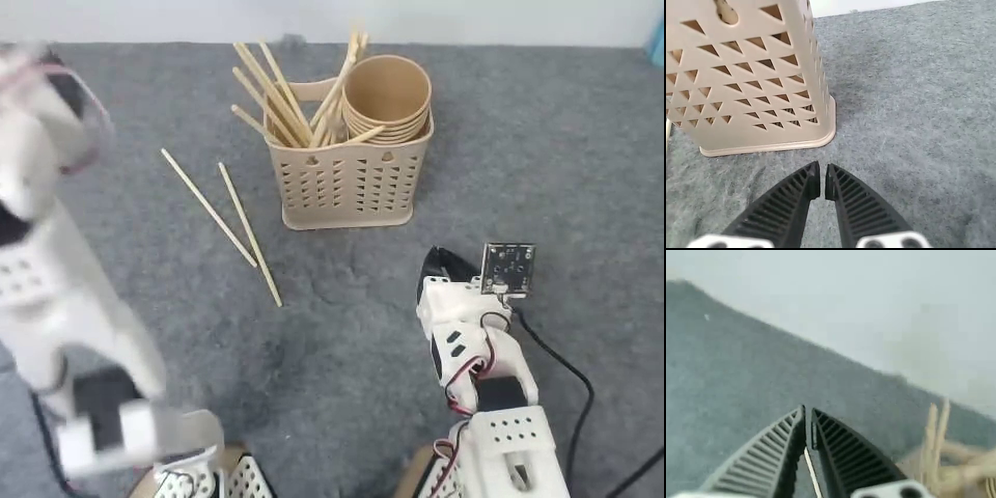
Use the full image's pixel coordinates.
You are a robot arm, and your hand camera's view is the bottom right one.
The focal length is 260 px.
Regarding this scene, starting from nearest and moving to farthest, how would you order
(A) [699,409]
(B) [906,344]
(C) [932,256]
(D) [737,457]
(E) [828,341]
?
(D) [737,457] → (C) [932,256] → (A) [699,409] → (B) [906,344] → (E) [828,341]

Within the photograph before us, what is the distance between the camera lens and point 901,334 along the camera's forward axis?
45.7 centimetres

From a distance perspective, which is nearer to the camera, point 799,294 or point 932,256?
point 932,256

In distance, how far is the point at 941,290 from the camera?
1.244ft

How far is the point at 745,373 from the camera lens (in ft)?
1.554

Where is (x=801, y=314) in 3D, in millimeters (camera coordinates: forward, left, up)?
(509, 56, 114)

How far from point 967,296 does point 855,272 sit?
16.7cm

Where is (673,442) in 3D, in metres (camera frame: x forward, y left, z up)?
(0.380, 0.222, -0.096)

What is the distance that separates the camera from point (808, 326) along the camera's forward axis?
52.4 cm

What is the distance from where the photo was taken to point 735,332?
0.524 m

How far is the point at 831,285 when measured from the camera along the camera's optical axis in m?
0.441

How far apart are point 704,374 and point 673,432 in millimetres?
108

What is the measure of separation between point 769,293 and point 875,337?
0.707ft

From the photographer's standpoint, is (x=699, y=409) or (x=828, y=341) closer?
(x=699, y=409)

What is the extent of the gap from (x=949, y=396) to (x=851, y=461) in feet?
1.608

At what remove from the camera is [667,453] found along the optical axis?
369 mm

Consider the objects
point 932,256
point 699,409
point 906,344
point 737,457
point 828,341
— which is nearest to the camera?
point 737,457

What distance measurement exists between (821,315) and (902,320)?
149mm

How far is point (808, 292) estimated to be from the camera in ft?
1.535

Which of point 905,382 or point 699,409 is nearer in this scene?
point 699,409

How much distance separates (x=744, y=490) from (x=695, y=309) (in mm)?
540

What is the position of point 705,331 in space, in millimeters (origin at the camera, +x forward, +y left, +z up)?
(508, 238, 81)

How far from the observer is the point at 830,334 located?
51.7cm
